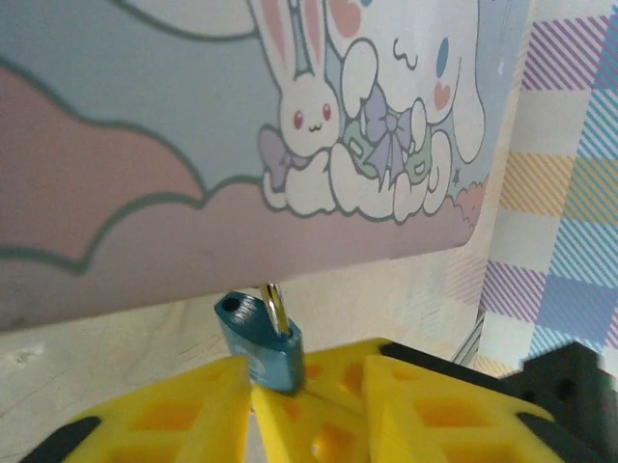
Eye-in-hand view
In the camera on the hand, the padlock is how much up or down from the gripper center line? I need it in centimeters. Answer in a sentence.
To bring the jaws onto the padlock vertically in the wrist view, the gripper should travel 1.1 cm up.
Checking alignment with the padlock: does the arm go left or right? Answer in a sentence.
Relative to the end effector, the padlock falls on the left.
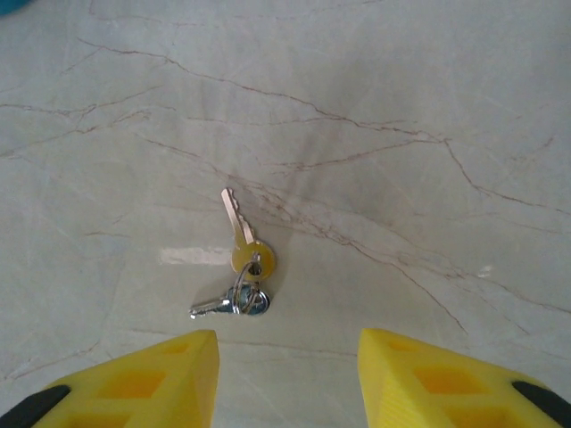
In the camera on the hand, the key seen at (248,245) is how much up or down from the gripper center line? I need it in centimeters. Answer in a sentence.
To bring the jaws onto the key seen at (248,245) vertically in the wrist view, the gripper should travel 1.6 cm up.
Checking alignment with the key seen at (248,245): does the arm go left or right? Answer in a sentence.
Relative to the end effector, the key seen at (248,245) falls on the left.
